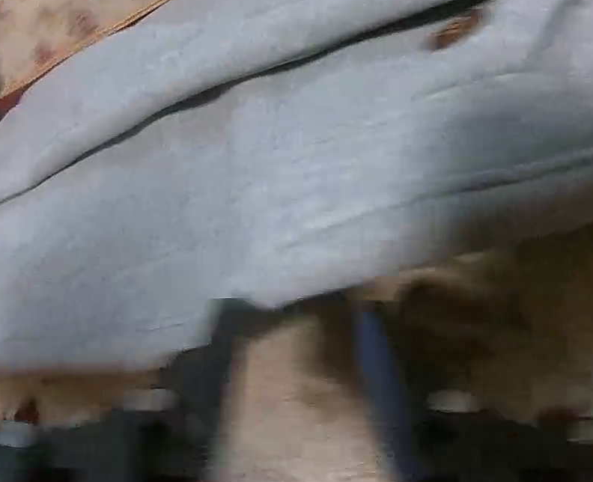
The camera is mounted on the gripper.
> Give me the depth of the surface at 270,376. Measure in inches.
I'd estimate 7 in.
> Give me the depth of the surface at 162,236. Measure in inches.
I'd estimate 8 in.
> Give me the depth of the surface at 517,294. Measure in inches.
I'd estimate 5 in.
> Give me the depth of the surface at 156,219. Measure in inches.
I'd estimate 8 in.
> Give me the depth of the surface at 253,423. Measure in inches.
I'd estimate 7 in.
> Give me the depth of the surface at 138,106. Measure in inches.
I'd estimate 10 in.
